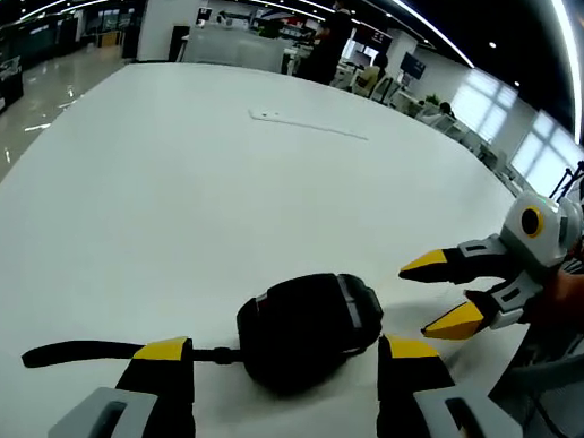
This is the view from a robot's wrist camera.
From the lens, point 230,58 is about 883 mm away.
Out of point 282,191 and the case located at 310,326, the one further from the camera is point 282,191.
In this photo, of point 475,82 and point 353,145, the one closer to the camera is point 353,145.
